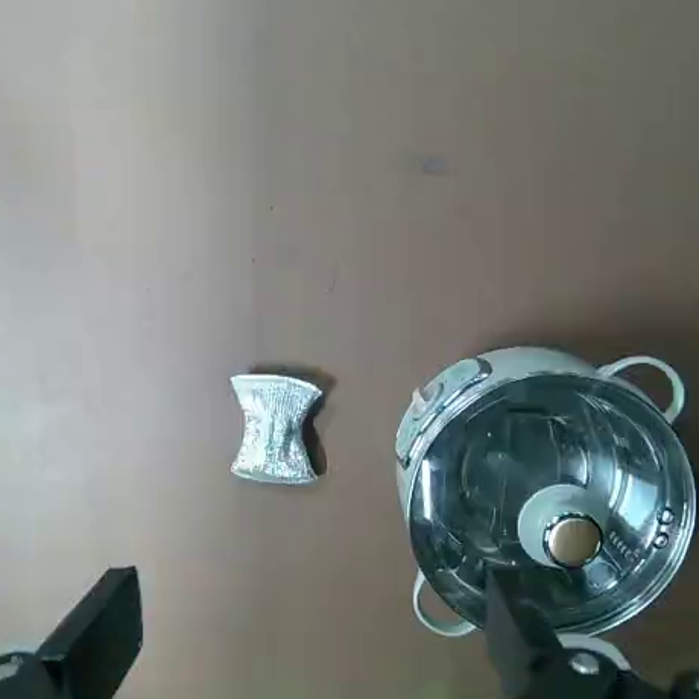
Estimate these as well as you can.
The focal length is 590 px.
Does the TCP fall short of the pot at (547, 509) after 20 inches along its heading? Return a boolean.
false
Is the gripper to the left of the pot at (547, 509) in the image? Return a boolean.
true
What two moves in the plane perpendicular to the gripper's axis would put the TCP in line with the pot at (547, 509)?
right by 6.2 inches, down by 3.4 inches
